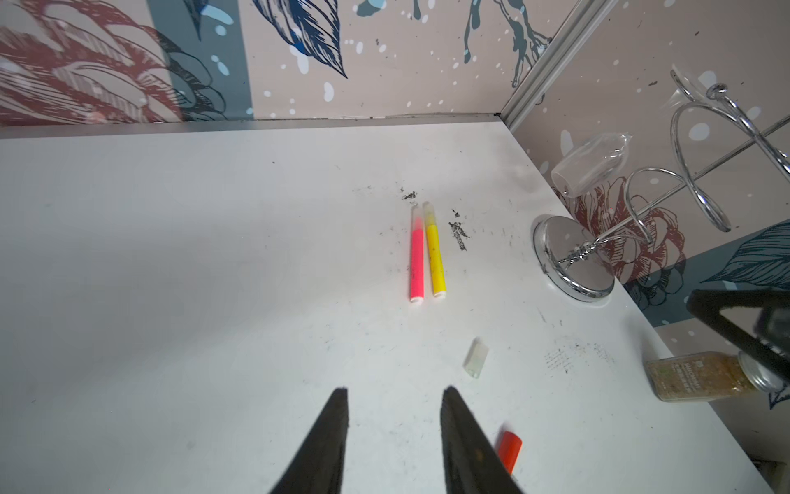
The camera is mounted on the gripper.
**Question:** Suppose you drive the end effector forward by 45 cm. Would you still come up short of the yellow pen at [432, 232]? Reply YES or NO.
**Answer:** NO

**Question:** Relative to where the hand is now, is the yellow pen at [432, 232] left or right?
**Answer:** right

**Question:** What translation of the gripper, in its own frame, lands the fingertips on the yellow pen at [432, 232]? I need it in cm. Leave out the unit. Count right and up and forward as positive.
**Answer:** 5.4, -7.6, 28.8

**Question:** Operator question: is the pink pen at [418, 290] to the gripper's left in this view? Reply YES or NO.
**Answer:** NO

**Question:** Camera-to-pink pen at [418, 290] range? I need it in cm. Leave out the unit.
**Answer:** 33.4

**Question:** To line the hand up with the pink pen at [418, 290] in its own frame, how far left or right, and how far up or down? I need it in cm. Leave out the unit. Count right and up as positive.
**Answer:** 3.0, -11.2

